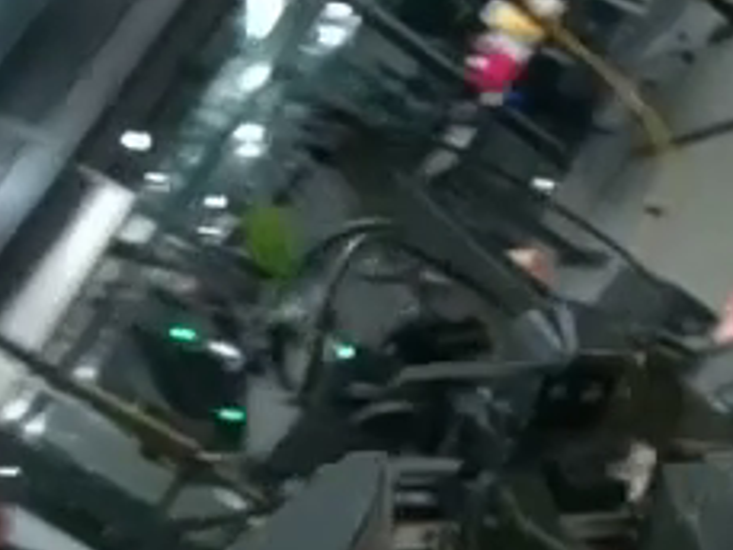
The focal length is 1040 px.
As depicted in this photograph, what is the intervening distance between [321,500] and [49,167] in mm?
4453

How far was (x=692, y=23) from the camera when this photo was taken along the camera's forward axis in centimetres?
441.9

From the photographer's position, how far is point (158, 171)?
4517 mm

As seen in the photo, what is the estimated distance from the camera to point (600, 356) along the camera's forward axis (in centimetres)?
42.3

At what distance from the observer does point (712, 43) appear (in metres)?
4.40

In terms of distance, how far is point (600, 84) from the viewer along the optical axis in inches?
173.68

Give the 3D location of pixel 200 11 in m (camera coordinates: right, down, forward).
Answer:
(-0.680, -1.098, 4.482)

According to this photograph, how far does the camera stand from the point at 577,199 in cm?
442.9

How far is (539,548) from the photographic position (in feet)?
1.26

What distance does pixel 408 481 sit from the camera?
393 mm

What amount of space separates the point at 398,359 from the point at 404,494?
10.4cm

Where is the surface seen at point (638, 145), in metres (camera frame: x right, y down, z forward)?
(1.169, -0.553, 4.390)

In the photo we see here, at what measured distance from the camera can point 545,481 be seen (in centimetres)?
43.0

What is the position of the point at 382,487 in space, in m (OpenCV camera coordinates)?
(0.002, 0.020, 0.097)

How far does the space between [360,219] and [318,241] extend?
0.097 ft
